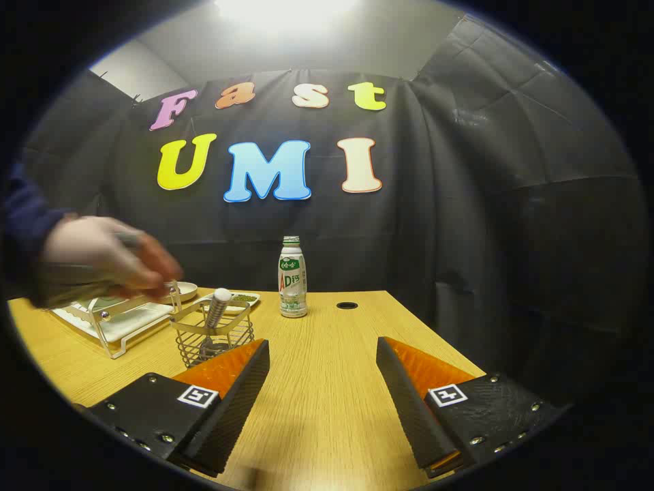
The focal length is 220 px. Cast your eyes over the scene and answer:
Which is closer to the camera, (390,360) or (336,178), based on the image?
(390,360)

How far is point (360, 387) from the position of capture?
20.5cm

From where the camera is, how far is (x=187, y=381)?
7.2 centimetres

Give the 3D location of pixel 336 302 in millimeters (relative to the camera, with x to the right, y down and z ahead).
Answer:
(27, 180, 597)

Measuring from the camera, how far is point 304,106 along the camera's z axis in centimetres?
84.6

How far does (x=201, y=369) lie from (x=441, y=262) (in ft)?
2.775

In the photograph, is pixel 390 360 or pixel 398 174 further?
pixel 398 174

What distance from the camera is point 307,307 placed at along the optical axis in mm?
550

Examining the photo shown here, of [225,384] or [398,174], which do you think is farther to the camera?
[398,174]

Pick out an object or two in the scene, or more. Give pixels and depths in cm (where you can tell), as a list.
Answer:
- dish rack [114, 320]
- plastic drink bottle [293, 278]: 46.8 cm
- spoon [217, 308]: 14.4 cm
- wooden table [328, 409]: 16.4 cm
- wire basket [214, 335]

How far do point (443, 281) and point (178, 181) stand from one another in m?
1.205

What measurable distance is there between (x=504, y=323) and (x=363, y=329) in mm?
465

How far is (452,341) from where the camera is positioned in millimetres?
654

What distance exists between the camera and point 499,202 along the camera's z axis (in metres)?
0.516

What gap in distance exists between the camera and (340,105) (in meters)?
0.860

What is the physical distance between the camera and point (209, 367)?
92 mm

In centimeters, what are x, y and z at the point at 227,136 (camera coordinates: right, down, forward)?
(-44.7, -57.0, 81.7)

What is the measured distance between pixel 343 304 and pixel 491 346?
51.6 cm
